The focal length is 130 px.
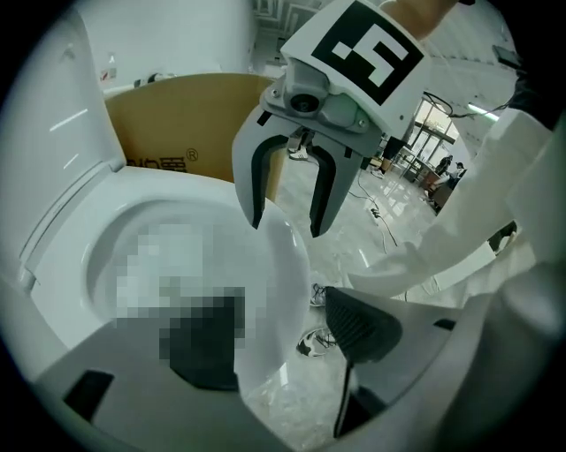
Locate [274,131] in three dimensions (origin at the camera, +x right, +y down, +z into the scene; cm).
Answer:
(-0.9, -8.6, 10.6)

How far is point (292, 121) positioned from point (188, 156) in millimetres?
298

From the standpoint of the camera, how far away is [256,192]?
12.8cm

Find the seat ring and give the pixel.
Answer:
(285, 265)

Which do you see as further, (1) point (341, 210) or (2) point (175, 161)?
(1) point (341, 210)

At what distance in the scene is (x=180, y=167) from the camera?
0.905 ft

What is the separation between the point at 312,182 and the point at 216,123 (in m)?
1.131

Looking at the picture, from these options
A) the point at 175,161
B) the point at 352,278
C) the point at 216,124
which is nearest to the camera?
the point at 216,124

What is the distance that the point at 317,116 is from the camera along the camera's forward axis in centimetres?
9.8

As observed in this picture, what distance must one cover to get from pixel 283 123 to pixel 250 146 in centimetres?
3.6

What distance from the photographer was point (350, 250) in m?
0.783

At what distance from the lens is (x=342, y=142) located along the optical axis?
0.108m

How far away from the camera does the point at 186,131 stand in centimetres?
22.2

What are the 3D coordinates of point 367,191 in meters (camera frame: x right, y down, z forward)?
(1.009, -0.433, 1.452)

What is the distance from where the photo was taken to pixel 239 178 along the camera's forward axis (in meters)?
0.122

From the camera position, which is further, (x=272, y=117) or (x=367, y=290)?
(x=367, y=290)

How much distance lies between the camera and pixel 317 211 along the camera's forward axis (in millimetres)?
137

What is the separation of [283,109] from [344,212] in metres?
1.057
